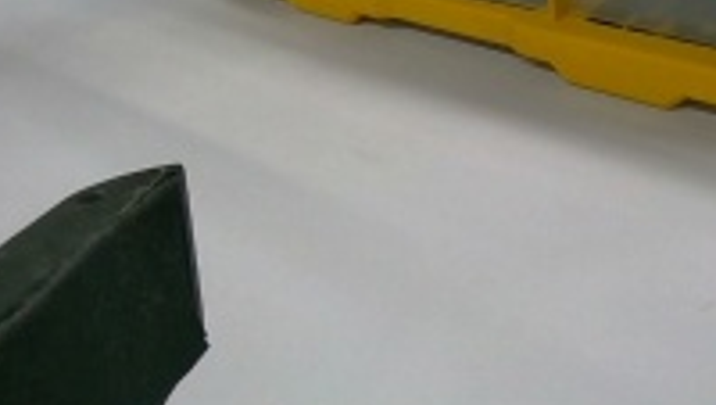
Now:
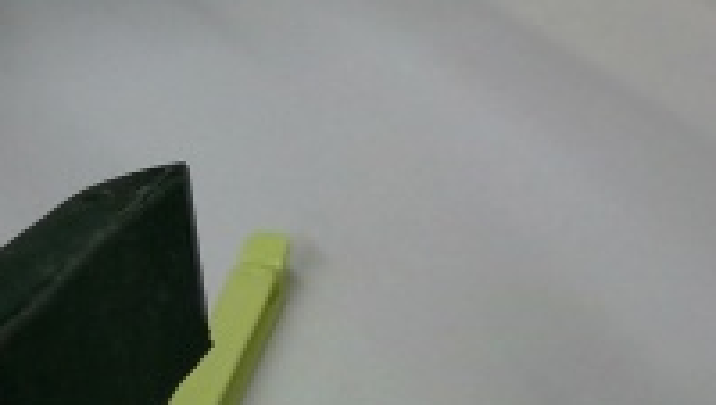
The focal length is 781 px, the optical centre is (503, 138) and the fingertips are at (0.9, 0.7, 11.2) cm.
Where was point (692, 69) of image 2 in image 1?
[288, 133]
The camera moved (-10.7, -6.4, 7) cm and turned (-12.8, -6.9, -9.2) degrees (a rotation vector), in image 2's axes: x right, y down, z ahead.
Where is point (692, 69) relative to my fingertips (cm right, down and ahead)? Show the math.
In image 1: (288, 133)
Lens distortion: small
Corrected for the turn = (288, 133) rotated by (12.8, 6.9, 9.2) degrees = (399, -69)
Parallax in x = 399 − 692 = -293 px
Pixels from centre = 399 − 503 = -104 px
Depth = (focal length × move right − pixels from centre × move ahead) ÷ parallax = (781 × (-10.7) − (-104) × 7) ÷ (-293) = (-8356.7 − (-728)) ÷ (-293) = -7628.7 ÷ (-293) = 26.0 cm
Right of the camera = (x − centre x) × depth ÷ focal length = (692 − 503) × 26.0 ÷ 781 = 6.3 cm
Down from the camera = (y − centre y) × depth ÷ focal length = (69 − 138) × 26.0 ÷ 781 = -2.3 cm
From the fingertips = (right, down, depth) − fingertips = (6.3, -2.3, 26.0) − (0.9, 0.7, 11.2) = (5.4, -3.0, 14.8) cm
Between the fingers? no
